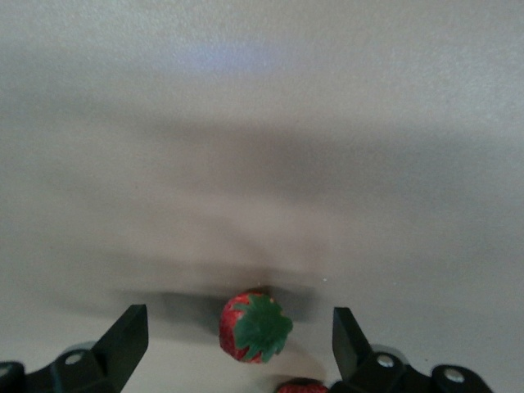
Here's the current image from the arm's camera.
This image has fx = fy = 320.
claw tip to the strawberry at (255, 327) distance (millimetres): 28
